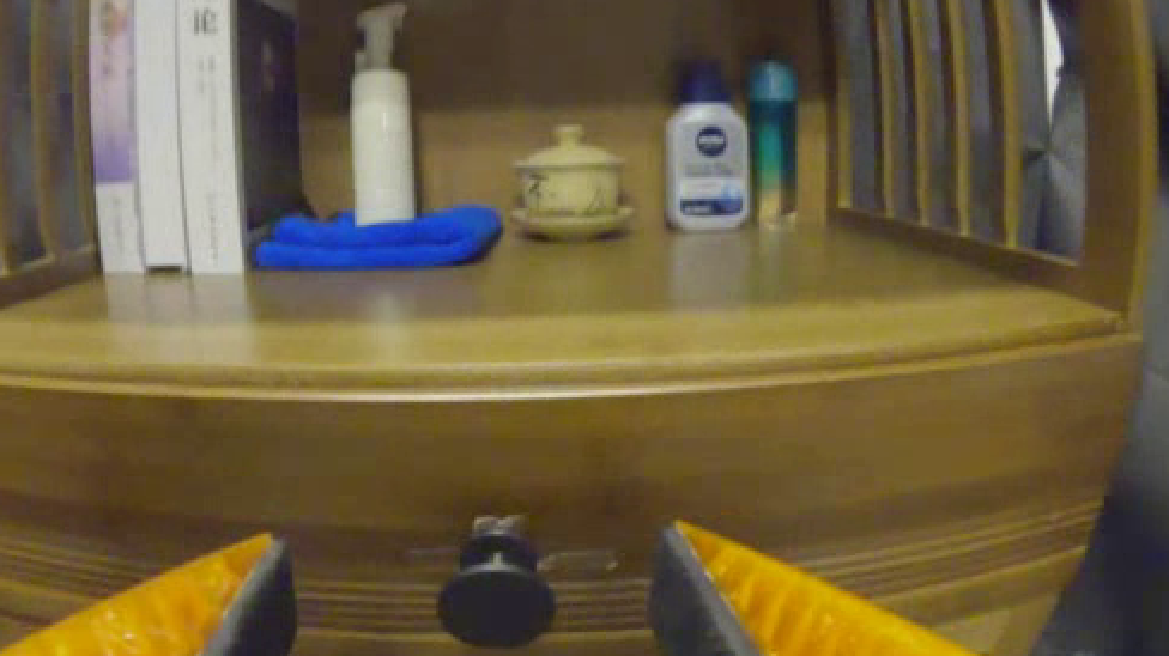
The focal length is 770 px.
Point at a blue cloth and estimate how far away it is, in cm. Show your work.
Pixel: (446, 235)
Endpoints: (254, 247), (500, 233)
Span in pixels = √((500 - 254)² + (247 - 233)²) = 246 px
Actual span ≈ 16.6 cm
Distance from the camera = focal length × actual span / span in pixels = 770 × 16.6 / 246 = 52.0 cm
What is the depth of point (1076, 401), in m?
0.236
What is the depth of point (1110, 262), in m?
0.249
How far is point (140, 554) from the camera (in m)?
0.257
